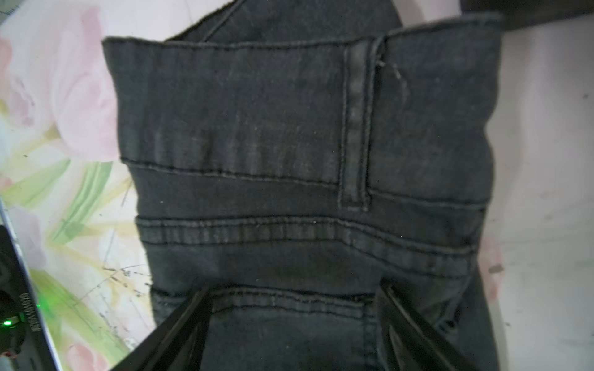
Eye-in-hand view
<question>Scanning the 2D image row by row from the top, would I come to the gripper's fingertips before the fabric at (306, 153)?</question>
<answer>No.</answer>
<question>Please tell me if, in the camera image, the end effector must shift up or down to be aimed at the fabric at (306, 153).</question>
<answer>Up.</answer>
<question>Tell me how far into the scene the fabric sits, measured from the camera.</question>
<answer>9.2 centimetres.</answer>
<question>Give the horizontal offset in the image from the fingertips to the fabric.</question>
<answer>Right by 0.5 centimetres.</answer>
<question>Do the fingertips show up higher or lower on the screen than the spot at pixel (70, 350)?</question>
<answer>Higher.</answer>
